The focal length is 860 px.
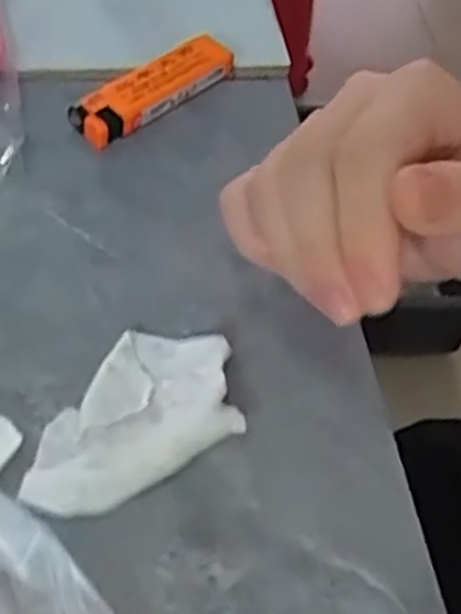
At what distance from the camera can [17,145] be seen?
33.5 centimetres

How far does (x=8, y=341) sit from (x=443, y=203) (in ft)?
0.51

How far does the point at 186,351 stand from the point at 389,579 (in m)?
0.09

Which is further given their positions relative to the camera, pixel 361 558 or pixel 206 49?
pixel 206 49

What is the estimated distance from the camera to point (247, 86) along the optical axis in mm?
392

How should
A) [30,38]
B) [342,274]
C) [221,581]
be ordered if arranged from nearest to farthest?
[342,274] < [221,581] < [30,38]

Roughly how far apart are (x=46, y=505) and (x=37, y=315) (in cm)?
7.5

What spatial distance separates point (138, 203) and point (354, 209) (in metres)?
0.13

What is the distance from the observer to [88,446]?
274 mm

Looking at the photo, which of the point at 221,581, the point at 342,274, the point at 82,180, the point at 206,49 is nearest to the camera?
the point at 342,274

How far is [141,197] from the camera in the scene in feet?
1.12

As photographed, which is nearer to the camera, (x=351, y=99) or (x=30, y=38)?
(x=351, y=99)

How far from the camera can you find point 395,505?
28.4 centimetres

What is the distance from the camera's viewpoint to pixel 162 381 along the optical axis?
0.29 m

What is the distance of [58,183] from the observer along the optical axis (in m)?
0.34

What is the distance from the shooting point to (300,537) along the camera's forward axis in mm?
275

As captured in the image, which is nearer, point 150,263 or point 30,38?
point 150,263

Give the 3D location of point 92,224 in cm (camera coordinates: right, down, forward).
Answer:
(-5.4, -3.2, 32.9)

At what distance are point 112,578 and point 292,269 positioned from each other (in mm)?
103

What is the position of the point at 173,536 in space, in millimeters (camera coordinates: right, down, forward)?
(-18, 68, 267)

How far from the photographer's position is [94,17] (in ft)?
1.59

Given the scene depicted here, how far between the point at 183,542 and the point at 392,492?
0.07 metres

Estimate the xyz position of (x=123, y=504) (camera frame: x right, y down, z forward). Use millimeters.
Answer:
(-33, 59, 268)
